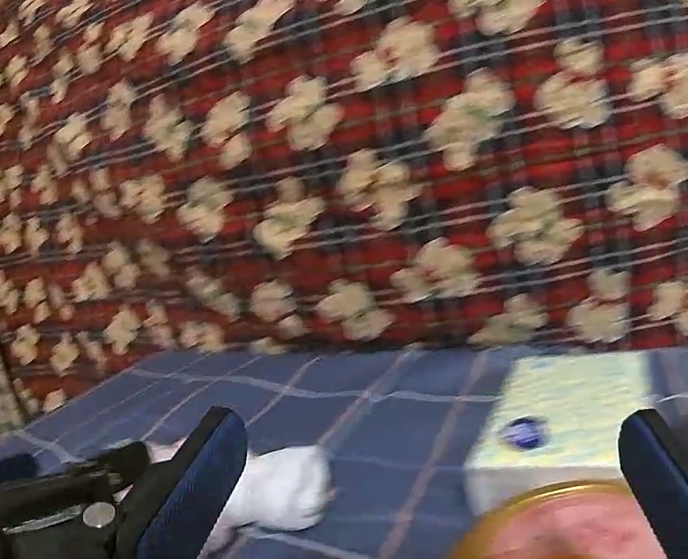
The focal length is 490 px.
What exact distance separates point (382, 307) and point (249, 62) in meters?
0.287

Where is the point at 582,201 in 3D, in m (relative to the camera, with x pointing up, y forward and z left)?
(0.068, 0.378, -0.203)

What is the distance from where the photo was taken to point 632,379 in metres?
0.250

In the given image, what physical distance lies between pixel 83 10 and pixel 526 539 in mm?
789

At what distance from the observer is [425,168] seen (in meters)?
0.420

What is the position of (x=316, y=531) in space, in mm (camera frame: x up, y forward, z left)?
(-148, 261, 21)

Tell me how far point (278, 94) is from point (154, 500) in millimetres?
441

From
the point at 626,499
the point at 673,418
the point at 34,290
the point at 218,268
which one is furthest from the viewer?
the point at 34,290

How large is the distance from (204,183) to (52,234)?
415 millimetres

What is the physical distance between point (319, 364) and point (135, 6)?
0.509 m

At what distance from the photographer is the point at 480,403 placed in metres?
0.371

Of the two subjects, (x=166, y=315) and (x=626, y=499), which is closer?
(x=626, y=499)

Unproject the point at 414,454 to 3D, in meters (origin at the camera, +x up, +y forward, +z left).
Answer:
(-0.123, 0.322, -0.046)

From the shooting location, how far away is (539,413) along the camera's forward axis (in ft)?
0.796

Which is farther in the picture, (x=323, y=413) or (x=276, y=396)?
(x=276, y=396)

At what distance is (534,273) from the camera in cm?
41.6

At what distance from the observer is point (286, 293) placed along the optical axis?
52.9 cm

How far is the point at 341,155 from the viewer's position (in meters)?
0.446

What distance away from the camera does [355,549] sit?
0.787ft

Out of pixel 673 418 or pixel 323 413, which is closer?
pixel 673 418

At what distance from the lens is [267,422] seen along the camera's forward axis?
0.408m

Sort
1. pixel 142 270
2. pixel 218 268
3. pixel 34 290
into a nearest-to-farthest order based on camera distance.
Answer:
pixel 218 268 → pixel 142 270 → pixel 34 290

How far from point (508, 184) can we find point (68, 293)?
2.371 ft
